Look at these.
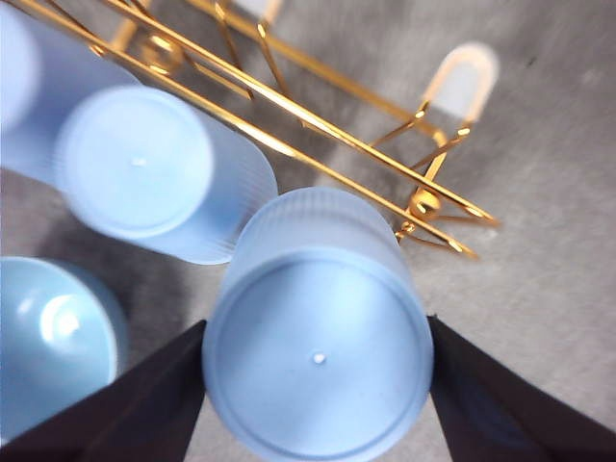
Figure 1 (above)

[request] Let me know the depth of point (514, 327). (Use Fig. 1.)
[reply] about 29.8 cm
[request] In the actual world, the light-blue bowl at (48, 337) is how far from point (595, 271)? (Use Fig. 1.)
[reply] about 37.9 cm
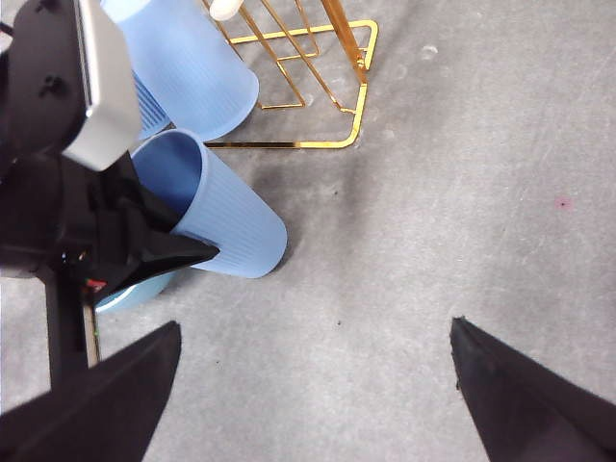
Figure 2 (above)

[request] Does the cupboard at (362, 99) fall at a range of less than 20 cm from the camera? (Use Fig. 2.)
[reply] no
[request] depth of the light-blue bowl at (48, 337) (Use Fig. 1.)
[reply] about 30.8 cm
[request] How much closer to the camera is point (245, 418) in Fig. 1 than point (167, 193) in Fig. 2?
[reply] 17.3 cm
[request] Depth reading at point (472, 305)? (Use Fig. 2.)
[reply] about 27.6 cm
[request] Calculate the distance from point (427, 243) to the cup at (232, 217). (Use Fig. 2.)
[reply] about 13.6 cm
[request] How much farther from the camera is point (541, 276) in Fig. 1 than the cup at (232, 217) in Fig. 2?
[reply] 4.0 cm
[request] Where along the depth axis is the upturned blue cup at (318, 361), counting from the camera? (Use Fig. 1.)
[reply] about 10.4 cm
